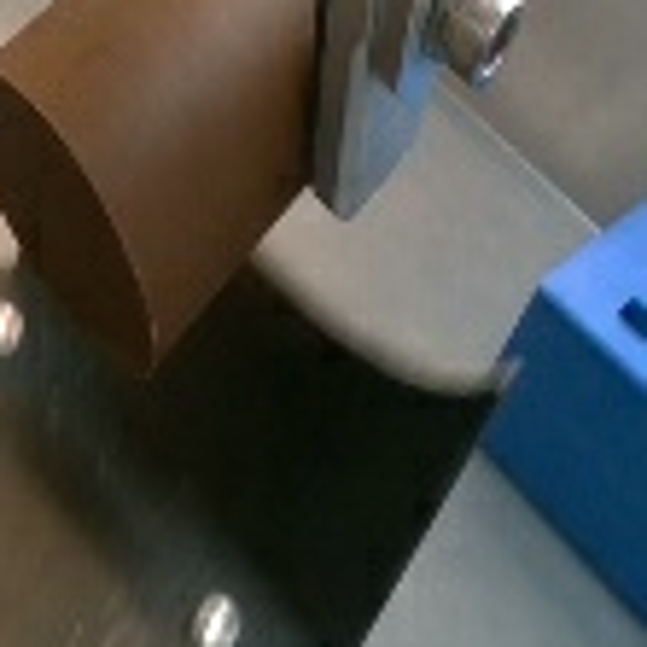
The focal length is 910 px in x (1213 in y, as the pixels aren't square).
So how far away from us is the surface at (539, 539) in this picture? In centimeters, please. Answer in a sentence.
The z-distance from the camera to the surface at (539, 539) is 31.7 centimeters.
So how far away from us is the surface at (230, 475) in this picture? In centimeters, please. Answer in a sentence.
The z-distance from the camera to the surface at (230, 475) is 22.0 centimeters.
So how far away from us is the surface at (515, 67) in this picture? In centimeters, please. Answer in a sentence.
The z-distance from the camera to the surface at (515, 67) is 60.5 centimeters.
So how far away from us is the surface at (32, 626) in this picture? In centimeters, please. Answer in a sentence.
The z-distance from the camera to the surface at (32, 626) is 17.7 centimeters.
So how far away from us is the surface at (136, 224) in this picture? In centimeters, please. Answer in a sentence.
The z-distance from the camera to the surface at (136, 224) is 11.1 centimeters.
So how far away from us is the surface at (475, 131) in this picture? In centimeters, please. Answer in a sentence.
The z-distance from the camera to the surface at (475, 131) is 59.1 centimeters.
